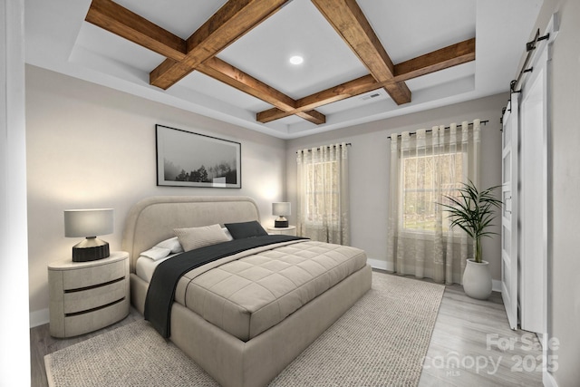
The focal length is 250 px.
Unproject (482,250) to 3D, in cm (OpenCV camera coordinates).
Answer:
(254, 75, 324)

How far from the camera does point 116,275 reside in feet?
7.85

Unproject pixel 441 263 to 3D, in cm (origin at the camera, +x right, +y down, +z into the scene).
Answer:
(212, 98, 343)

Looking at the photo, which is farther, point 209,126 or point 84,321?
point 209,126

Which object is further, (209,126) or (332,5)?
(209,126)

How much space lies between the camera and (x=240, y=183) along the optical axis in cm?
437

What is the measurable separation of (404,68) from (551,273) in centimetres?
225

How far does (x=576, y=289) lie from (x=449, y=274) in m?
2.48

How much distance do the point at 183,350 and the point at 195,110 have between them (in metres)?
3.02

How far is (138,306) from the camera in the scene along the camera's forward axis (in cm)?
257

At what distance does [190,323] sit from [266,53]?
2.56 m

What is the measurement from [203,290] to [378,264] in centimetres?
315

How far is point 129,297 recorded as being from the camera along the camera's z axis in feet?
8.40

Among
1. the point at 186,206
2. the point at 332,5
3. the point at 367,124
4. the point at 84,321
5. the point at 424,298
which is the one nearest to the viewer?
the point at 332,5

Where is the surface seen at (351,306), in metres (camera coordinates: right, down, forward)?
(0.66, 1.23, 2.66)

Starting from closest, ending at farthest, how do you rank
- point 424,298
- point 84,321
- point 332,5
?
1. point 332,5
2. point 84,321
3. point 424,298

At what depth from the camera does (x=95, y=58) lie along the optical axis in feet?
8.10

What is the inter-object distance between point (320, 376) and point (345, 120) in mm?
3597

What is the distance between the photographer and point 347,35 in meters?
2.03

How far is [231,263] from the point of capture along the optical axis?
7.63 ft

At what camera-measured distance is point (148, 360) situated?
1851 millimetres

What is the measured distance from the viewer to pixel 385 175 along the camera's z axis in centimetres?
405

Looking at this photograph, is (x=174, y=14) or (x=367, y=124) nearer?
(x=174, y=14)
